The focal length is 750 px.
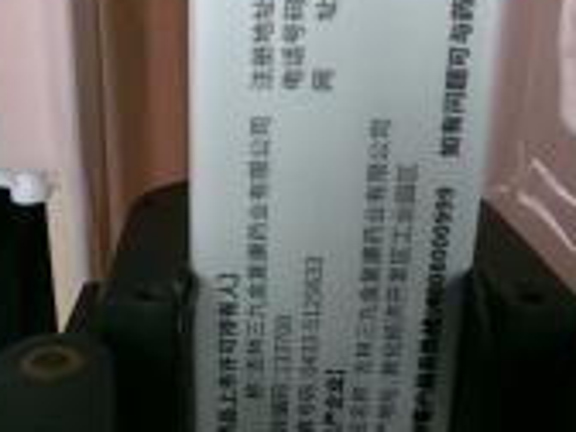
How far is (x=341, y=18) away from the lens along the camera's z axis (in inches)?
2.89

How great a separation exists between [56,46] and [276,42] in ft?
0.083

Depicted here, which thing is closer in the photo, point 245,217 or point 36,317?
point 245,217

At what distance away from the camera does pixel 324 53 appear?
74mm

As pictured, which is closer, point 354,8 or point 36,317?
point 354,8

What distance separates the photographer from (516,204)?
0.231 meters

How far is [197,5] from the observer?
72mm

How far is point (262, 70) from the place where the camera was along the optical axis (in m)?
0.075

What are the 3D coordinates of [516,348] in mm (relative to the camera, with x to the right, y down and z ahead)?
(23, 13, 76)

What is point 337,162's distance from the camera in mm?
78

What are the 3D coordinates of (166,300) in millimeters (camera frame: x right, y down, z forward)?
(-12, 8, 74)

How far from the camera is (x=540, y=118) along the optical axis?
22.2 cm

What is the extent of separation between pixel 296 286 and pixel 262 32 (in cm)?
2.8

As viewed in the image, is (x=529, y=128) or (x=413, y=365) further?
(x=529, y=128)

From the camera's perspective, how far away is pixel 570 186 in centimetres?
23.1

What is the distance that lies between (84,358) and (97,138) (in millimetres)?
30

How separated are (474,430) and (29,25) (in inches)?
2.58

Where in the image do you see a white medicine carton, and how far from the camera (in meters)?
(337, 42), 0.074 meters
